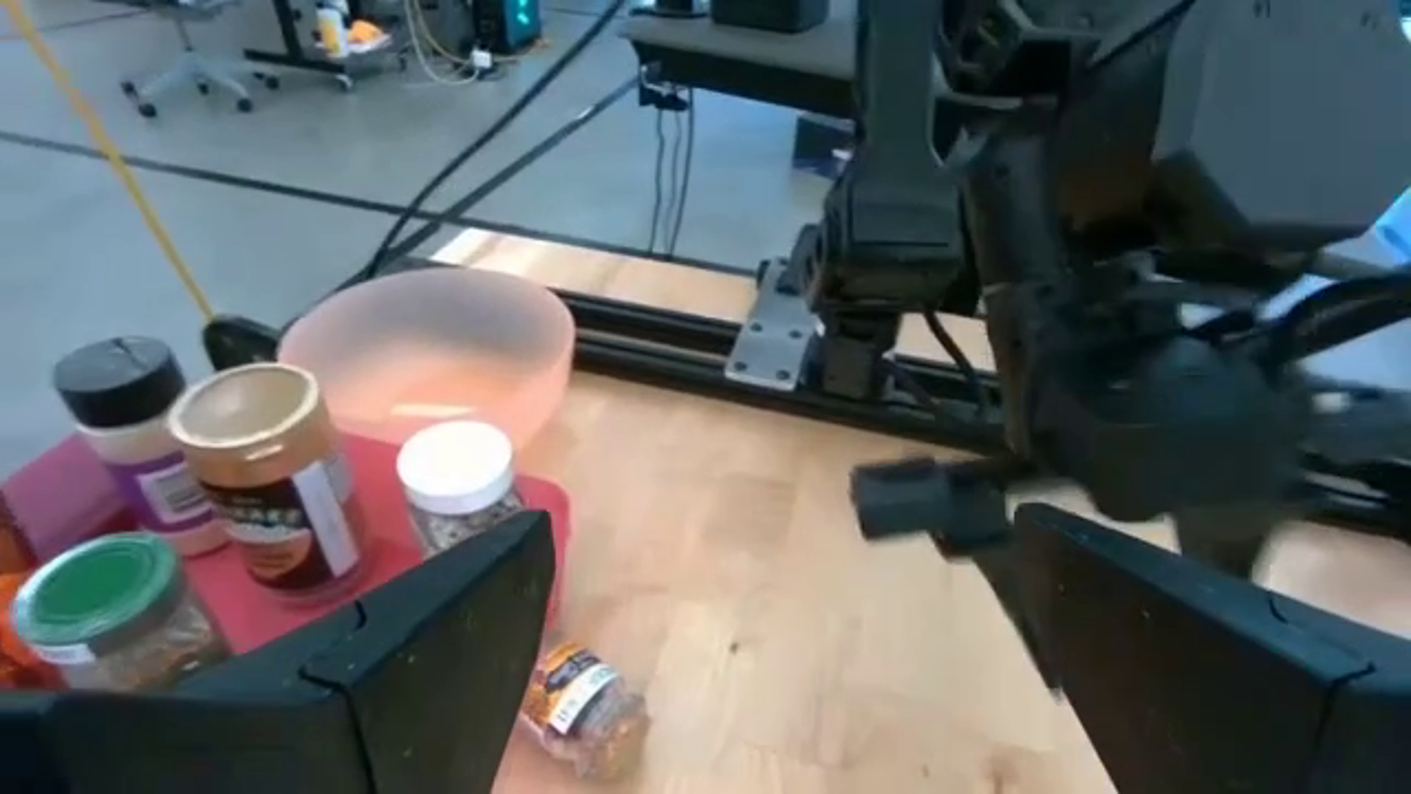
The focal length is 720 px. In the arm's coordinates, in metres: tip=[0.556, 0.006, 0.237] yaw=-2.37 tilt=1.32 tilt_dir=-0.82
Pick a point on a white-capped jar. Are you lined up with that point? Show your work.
White-capped jar: at (457, 453)
Spot straight below the gripper: below the picture
Error right in the picture ~ -0.109 m
Error up in the picture ~ 0.152 m
Picture right, in the arm's axes = (cos(yaw), sin(yaw)) = (cos(-2.37), sin(-2.37)) = (-0.717, -0.697)
Picture up, in the arm's axes = (-sin(yaw), cos(yaw)) = (0.697, -0.717)
Move = error right * picture right + error up * picture up = -0.109 * (-0.717, -0.697) + 0.152 * (0.697, -0.717) = (0.184, -0.033) m
Goal = tip + move = (0.556, 0.006) + (0.184, -0.033) = (0.740, -0.027) m
Distance to move = sqrt(0.184**2 + (-0.033)**2) = 0.187 m
Lined up (within 0.02 m)? 0.187 >= 0.02, so no
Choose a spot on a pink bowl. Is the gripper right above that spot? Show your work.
Pink bowl: at (433, 345)
Spot straight below the gripper: below the picture
Error right in the picture ~ -0.193 m
Error up in the picture ~ 0.352 m
Picture right, in the arm's axes = (cos(yaw), sin(yaw)) = (cos(-2.37), sin(-2.37)) = (-0.717, -0.697)
Picture up, in the arm's axes = (-sin(yaw), cos(yaw)) = (0.697, -0.717)
Move = error right * picture right + error up * picture up = -0.193 * (-0.717, -0.697) + 0.352 * (0.697, -0.717) = (0.384, -0.118) m
Goal = tip + move = (0.556, 0.006) + (0.384, -0.118) = (0.940, -0.112) m
Distance to move = sqrt(0.384**2 + (-0.118)**2) = 0.402 m
Lined up (within 0.02 m)? 0.402 >= 0.02, so no
